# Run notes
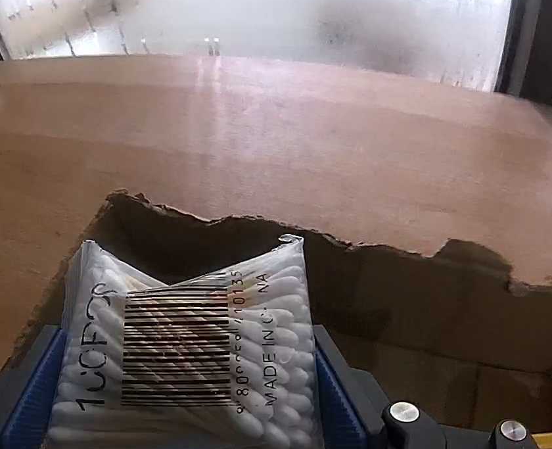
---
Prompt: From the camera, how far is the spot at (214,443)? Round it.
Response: 0.09 meters from the camera.

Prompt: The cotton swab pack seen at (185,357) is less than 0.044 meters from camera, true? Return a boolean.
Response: false

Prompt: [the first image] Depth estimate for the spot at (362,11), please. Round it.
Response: It's about 0.41 meters away.

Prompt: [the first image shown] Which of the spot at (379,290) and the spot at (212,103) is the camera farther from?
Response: The spot at (212,103), I'd say.

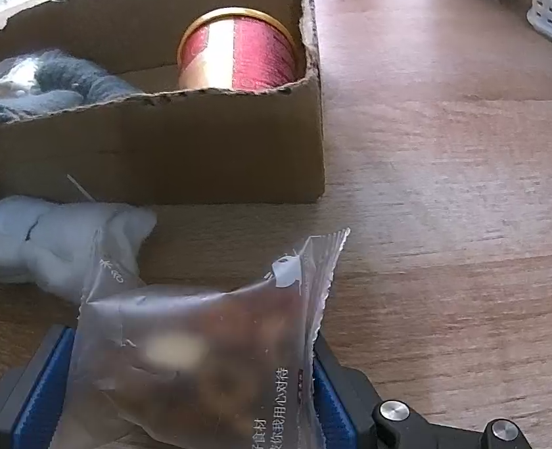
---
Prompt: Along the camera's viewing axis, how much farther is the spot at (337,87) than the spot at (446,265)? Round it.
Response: The spot at (337,87) is farther by 0.07 meters.

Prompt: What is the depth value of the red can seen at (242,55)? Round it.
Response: Approximately 0.15 meters.

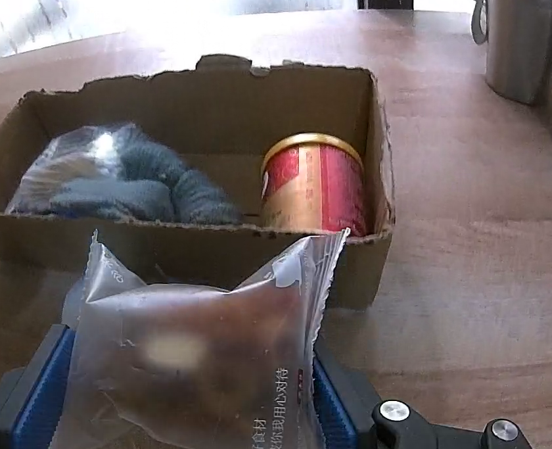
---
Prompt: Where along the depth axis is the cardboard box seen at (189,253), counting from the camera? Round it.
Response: Maybe 0.18 meters.

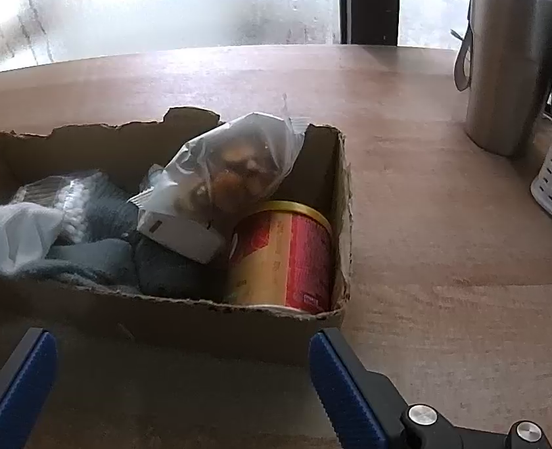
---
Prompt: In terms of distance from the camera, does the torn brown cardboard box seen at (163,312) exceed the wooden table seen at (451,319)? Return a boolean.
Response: false

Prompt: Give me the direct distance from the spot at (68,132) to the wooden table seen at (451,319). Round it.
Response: Roughly 0.28 meters in a straight line.

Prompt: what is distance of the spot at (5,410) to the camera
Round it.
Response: Roughly 0.07 meters.

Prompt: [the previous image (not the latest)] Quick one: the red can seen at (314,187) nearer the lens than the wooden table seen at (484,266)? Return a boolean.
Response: true

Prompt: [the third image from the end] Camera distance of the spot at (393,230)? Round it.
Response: Roughly 0.16 meters from the viewpoint.

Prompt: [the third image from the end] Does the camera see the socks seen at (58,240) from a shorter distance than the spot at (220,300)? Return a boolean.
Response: false

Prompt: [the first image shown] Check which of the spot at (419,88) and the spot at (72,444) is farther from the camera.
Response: I think the spot at (419,88).

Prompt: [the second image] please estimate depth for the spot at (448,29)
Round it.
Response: 0.24 meters.

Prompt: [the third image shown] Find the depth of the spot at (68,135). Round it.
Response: About 0.25 meters from the camera.

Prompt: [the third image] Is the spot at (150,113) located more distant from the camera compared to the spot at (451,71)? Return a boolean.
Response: false

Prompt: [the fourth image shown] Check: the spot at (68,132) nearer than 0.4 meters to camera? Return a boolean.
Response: true

